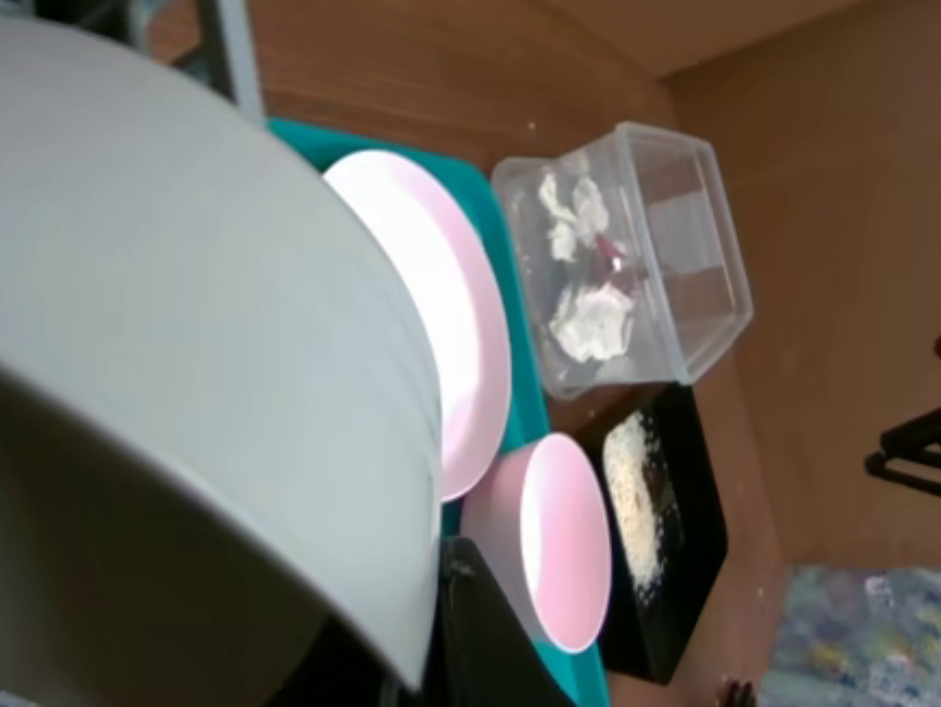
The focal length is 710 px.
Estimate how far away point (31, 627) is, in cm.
12.5
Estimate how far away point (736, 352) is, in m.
1.093
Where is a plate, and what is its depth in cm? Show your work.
Location: (404, 204)
Edges: (381, 150), (493, 455)
Span in the image = sqrt((493 - 381)^2 + (455 - 150)^2) = 325 px
Physical span ≈ 18.3 cm
Distance = focal length * physical span / span in the image = 710 * 18.3 / 325 = 40.0 cm
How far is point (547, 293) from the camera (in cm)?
53.9
